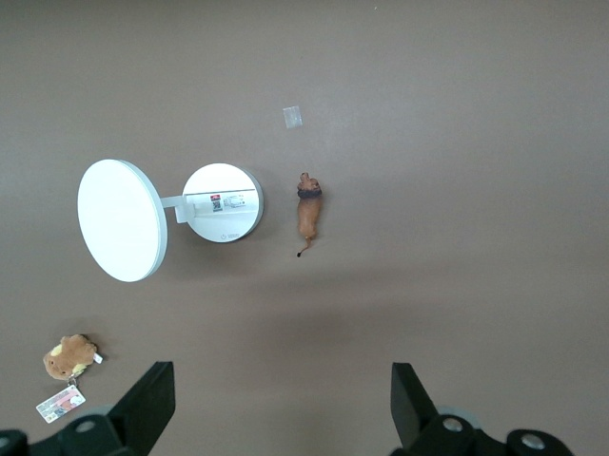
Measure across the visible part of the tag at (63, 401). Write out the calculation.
Actual size ≈ 7.9 cm
Edge pixels: (41, 416), (79, 392)
Size in the image = √((79 − 41)² + (416 − 392)²) = 45 px
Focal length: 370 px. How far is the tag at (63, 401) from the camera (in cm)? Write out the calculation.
Depth = focal length × actual size / size in the image = 370 × 7.9 / 45 = 65.0 cm
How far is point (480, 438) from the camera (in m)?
0.101
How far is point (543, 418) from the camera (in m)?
0.578
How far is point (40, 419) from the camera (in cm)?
64.9
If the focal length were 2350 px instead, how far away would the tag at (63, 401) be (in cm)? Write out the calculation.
Depth = focal length × actual size / size in the image = 2350 × 7.9 / 45 = 412.6 cm
